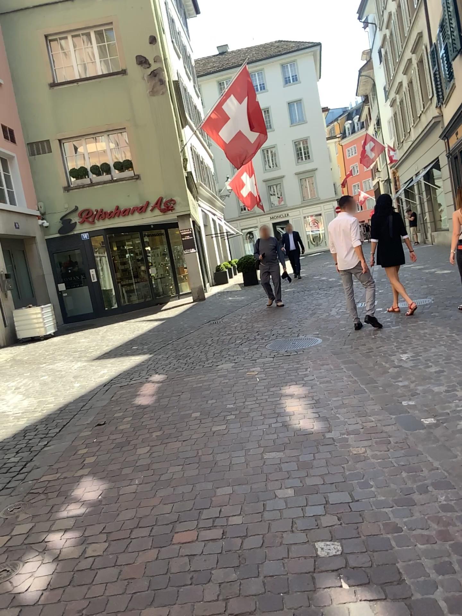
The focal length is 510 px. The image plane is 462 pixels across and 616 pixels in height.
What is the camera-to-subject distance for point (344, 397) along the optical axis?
13.6ft

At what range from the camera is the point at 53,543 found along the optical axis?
8.73ft

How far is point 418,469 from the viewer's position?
280 centimetres

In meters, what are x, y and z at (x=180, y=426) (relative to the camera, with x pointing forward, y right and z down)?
(4.13, -0.41, 0.96)

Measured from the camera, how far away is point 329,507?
2.55m

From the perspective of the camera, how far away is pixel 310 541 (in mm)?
2293

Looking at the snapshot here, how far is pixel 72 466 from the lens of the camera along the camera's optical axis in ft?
12.1

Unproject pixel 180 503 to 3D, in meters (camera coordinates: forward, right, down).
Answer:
(2.84, -0.28, 1.09)

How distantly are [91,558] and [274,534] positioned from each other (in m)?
0.88

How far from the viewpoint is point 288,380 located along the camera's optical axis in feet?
15.8

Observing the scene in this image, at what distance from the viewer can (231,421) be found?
4023mm

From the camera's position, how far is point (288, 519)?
250 centimetres

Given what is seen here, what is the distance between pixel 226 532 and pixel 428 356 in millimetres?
3085

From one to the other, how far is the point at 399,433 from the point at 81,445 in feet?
7.96

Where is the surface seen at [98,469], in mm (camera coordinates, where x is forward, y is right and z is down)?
(3537, -917, 1122)

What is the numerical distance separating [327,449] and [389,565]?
1178mm
